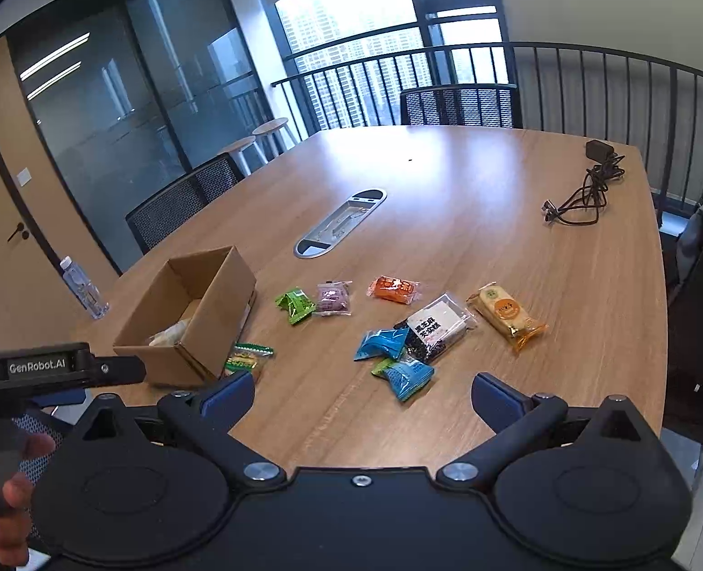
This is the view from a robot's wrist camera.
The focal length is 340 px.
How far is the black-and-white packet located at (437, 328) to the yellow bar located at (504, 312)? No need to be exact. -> About 8 centimeters apart.
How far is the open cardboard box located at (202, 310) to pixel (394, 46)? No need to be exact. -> About 215 centimeters apart.
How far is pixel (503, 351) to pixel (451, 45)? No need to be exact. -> About 176 centimeters apart.
